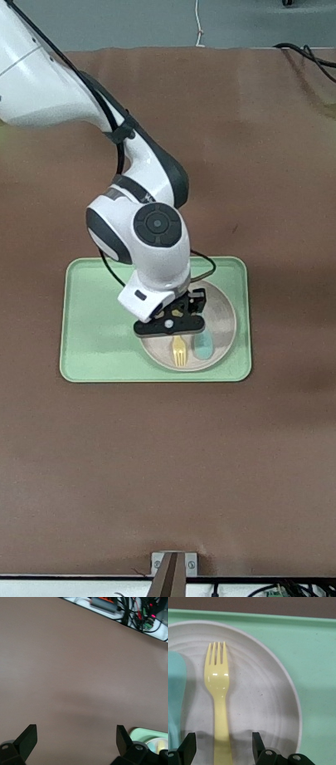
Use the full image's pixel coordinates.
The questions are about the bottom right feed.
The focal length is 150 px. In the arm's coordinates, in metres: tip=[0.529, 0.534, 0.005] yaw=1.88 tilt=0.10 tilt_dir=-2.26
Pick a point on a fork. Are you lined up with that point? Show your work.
Fork: at (218, 708)
Spot straight below the gripper: (223, 738)
Gap right in the image ≈ -0.004 m
Gap up in the image ≈ 0.036 m
Image right, in the arm's axes = (cos(yaw), sin(yaw)) = (cos(1.88), sin(1.88)) = (-0.304, 0.953)
Image up, in the arm's axes = (-sin(yaw), cos(yaw)) = (-0.953, -0.304)
Move = gap right × image right + gap up × image up = -0.004 × (-0.304, 0.953) + 0.036 × (-0.953, -0.304) = (-0.033, -0.015) m
Goal = tip + move = (0.529, 0.534) + (-0.033, -0.015) = (0.496, 0.519) m
Distance to move = √((-0.033)² + (-0.015)²) = 0.036 m
Lined up (within 0.02 m)? 0.036 ≥ 0.02, so no
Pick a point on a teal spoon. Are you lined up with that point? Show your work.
Teal spoon: at (169, 689)
Spot straight below the gripper: (223, 738)
Gap right in the image ≈ -0.052 m
Gap up in the image ≈ 0.058 m
Image right, in the arm's axes = (cos(yaw), sin(yaw)) = (cos(1.88), sin(1.88)) = (-0.304, 0.953)
Image up, in the arm's axes = (-sin(yaw), cos(yaw)) = (-0.953, -0.304)
Move = gap right × image right + gap up × image up = -0.052 × (-0.304, 0.953) + 0.058 × (-0.953, -0.304) = (-0.039, -0.067) m
Goal = tip + move = (0.529, 0.534) + (-0.039, -0.067) = (0.490, 0.467) m
Distance to move = √((-0.039)² + (-0.067)²) = 0.078 m
Lined up (within 0.02 m)? 0.078 ≥ 0.02, so no
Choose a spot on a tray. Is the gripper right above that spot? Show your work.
Tray: at (323, 670)
Spot straight below the gripper: (223, 738)
Gap right in the image ≈ 0.111 m
Gap up in the image ≈ 0.076 m
Image right, in the arm's axes = (cos(yaw), sin(yaw)) = (cos(1.88), sin(1.88)) = (-0.304, 0.953)
Image up, in the arm's axes = (-sin(yaw), cos(yaw)) = (-0.953, -0.304)
Move = gap right × image right + gap up × image up = 0.111 × (-0.304, 0.953) + 0.076 × (-0.953, -0.304) = (-0.106, 0.083) m
Goal = tip + move = (0.529, 0.534) + (-0.106, 0.083) = (0.423, 0.617) m
Distance to move = √((-0.106)² + 0.083²) = 0.135 m
Lined up (within 0.02 m)? 0.135 ≥ 0.02, so no
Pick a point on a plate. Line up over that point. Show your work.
Plate: at (262, 696)
Spot straight below the gripper: (223, 738)
Gap right in the image ≈ 0.043 m
Gap up in the image ≈ 0.047 m
Image right, in the arm's axes = (cos(yaw), sin(yaw)) = (cos(1.88), sin(1.88)) = (-0.304, 0.953)
Image up, in the arm's axes = (-sin(yaw), cos(yaw)) = (-0.953, -0.304)
Move = gap right × image right + gap up × image up = 0.043 × (-0.304, 0.953) + 0.047 × (-0.953, -0.304) = (-0.058, 0.027) m
Goal = tip + move = (0.529, 0.534) + (-0.058, 0.027) = (0.471, 0.561) m
Distance to move = √((-0.058)² + 0.027²) = 0.064 m
Lined up before moving (within 0.02 m)? 0.064 ≥ 0.02, so no
